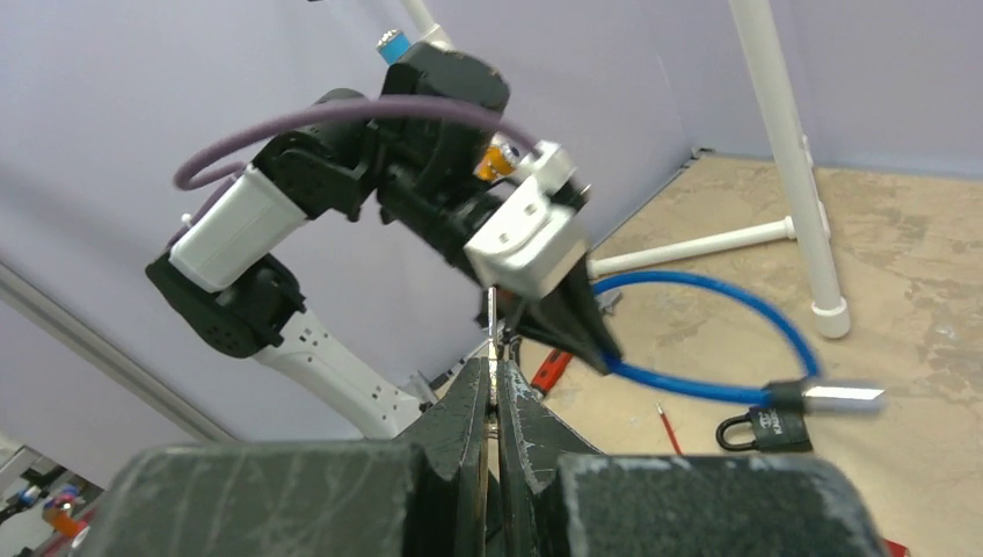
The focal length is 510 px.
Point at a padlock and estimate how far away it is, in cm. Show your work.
Pixel: (779, 429)
Edges: (716, 429), (806, 429)
Size in the image = 806 - 716 = 90 px
Physical size ~ 8.8 cm
Depth = focal length * physical size / size in the image = 510 * 8.8 / 90 = 49.9 cm
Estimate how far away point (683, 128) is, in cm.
105.1
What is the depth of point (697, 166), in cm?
98.4
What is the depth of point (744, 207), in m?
0.826
